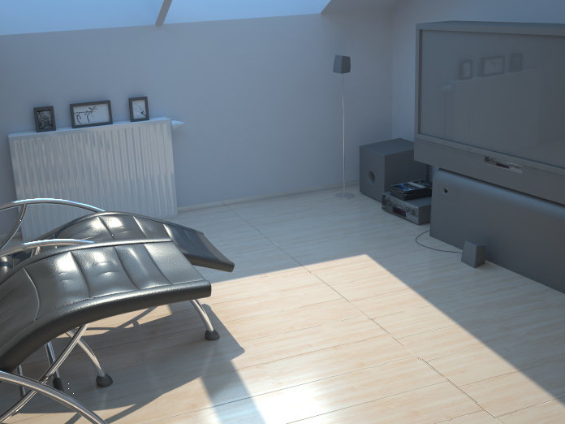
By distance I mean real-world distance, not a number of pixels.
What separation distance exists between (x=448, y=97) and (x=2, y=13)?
3.17m

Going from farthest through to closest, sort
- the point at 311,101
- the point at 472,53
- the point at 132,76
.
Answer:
the point at 311,101
the point at 132,76
the point at 472,53

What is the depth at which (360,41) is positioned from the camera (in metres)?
6.10

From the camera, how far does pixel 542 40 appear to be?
4.02m

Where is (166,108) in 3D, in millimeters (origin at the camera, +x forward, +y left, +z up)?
(5580, 906, 811)

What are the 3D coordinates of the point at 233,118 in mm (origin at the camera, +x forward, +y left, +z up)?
(5824, 400, 757)

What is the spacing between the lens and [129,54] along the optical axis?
5352 mm

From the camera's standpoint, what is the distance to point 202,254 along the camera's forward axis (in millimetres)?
3707

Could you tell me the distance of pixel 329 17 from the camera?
5926 mm

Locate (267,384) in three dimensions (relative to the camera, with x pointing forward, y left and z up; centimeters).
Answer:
(330, 7, -78)

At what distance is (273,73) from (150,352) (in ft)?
9.71

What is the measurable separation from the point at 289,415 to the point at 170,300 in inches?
32.8

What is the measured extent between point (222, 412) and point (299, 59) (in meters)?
3.54

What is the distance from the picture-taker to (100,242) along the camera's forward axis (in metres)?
3.07

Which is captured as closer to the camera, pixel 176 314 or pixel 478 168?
pixel 176 314

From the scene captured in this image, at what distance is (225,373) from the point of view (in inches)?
134

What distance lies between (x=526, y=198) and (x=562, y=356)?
1.14m

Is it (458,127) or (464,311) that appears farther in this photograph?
(458,127)

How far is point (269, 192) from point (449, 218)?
1749 mm

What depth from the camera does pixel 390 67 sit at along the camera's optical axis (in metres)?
6.28

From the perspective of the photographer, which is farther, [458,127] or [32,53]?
[32,53]

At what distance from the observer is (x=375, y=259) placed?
4.73 metres

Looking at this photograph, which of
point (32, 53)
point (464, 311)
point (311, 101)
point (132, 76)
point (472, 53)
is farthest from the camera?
point (311, 101)
